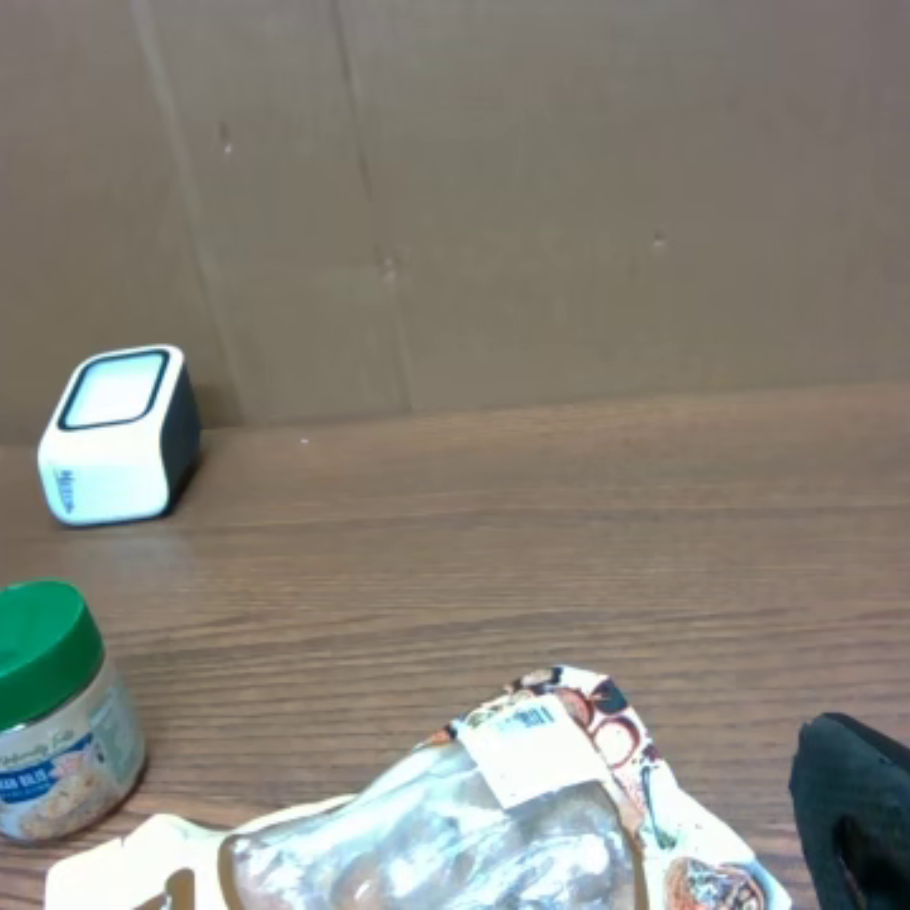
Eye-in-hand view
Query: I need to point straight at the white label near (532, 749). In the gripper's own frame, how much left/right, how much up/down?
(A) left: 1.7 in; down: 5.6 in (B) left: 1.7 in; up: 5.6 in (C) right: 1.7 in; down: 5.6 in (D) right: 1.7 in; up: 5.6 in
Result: C
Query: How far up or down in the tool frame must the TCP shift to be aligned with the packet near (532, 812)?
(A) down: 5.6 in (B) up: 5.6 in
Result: A
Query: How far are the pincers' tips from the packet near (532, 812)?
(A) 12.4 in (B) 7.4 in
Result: B
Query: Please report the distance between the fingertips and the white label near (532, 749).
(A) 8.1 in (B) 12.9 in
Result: A
